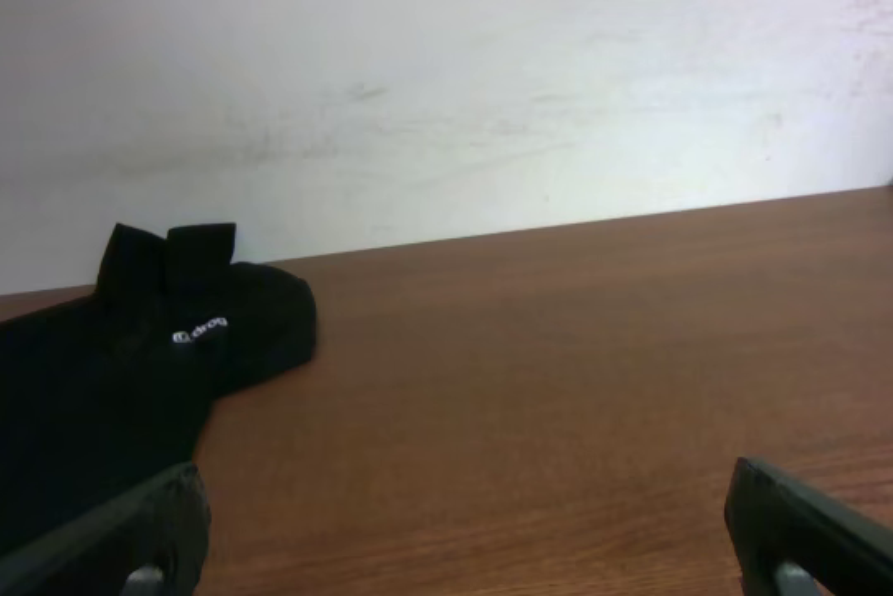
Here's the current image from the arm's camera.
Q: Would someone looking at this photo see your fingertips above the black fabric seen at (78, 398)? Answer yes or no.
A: no
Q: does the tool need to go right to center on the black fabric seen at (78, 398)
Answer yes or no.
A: no
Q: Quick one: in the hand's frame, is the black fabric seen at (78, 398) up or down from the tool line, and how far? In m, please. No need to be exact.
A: down by 0.17 meters
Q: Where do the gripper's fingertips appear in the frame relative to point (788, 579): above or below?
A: above
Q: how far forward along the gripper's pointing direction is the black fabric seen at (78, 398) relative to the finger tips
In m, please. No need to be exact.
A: 0.26 meters
